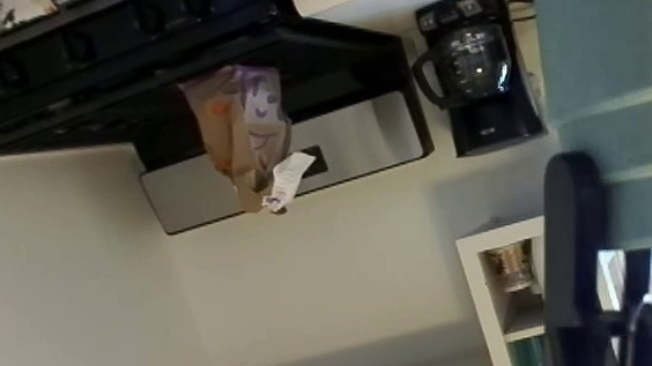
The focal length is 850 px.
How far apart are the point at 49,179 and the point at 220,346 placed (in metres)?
0.688

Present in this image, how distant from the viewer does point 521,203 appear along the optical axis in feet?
7.158

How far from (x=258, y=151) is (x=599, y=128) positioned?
165.5 cm

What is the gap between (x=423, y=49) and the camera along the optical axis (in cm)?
213.2

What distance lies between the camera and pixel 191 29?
1.669 m

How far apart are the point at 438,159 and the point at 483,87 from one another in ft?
1.186

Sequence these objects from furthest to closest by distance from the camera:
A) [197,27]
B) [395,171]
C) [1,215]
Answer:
[395,171] → [1,215] → [197,27]

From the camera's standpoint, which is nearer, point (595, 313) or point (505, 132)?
point (595, 313)

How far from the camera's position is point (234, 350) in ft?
8.460

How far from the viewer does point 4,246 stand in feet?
6.796

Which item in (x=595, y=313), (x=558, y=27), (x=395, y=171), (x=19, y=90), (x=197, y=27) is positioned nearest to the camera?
(x=595, y=313)

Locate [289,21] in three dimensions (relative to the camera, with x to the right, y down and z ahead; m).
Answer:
(-0.059, -0.295, 1.647)

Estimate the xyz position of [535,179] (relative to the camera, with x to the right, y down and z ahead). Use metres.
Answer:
(0.542, -0.013, 2.160)

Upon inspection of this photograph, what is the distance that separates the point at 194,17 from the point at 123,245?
957 mm

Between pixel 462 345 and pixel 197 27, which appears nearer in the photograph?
pixel 197 27

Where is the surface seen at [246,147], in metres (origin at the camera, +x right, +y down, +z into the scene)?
(-0.153, -0.069, 1.799)

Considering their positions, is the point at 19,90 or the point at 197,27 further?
the point at 19,90

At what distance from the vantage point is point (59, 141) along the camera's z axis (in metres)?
2.145

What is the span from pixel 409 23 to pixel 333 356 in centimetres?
97.3

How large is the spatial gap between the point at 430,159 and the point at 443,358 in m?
0.544

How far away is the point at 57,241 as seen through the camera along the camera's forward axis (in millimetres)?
2221

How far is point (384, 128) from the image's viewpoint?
2.271 m

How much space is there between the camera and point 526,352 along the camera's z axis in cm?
195.1
